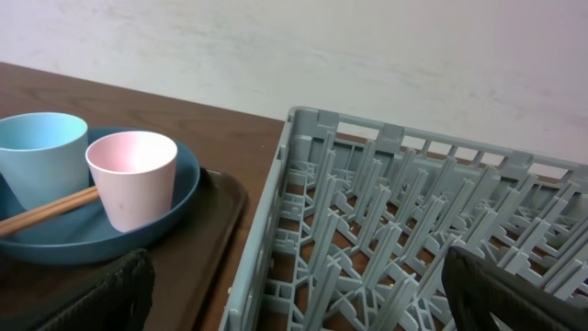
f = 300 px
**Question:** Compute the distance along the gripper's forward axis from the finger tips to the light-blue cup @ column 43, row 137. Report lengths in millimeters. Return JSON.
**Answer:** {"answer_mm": 209}

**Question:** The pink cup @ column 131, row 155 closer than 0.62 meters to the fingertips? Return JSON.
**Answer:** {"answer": true}

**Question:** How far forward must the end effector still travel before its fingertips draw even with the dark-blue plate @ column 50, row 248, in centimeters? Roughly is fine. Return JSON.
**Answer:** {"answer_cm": 10}

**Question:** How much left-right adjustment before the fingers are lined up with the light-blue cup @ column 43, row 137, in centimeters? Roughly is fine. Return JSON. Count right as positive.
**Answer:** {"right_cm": -25}

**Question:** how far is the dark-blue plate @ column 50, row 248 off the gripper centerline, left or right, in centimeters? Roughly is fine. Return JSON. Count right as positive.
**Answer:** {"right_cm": -18}

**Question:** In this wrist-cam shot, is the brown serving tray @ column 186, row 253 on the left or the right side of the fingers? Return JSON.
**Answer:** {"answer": "left"}

